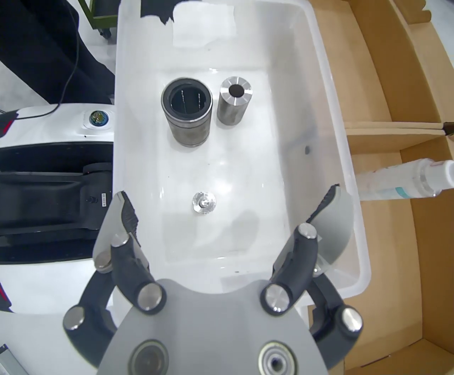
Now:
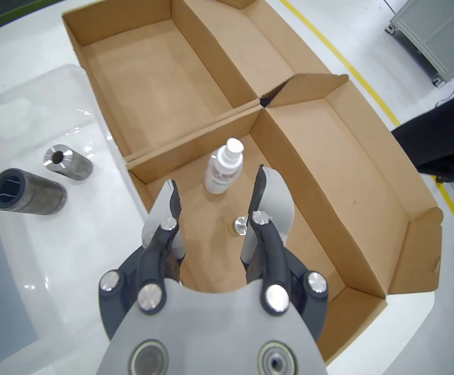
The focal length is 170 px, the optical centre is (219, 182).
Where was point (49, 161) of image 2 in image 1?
[226, 90]
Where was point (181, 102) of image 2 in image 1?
[344, 89]
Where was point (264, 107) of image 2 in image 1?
[445, 135]
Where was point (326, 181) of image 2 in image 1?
out of view
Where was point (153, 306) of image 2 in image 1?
on the gripper
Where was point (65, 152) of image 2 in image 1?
[246, 90]
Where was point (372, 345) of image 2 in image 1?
out of view
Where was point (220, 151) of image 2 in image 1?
[448, 166]
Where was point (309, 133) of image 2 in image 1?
out of view
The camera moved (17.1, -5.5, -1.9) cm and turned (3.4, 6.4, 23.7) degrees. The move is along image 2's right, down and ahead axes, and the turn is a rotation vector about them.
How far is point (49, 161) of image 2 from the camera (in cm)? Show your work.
Same point in image 1: (226, 90)
Lens distortion: too large to triangulate
Depth by eye ≈ 21.2 cm
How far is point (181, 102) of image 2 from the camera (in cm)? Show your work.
Same point in image 1: (344, 89)
Lens distortion: too large to triangulate
Depth by eye ≈ 30.8 cm
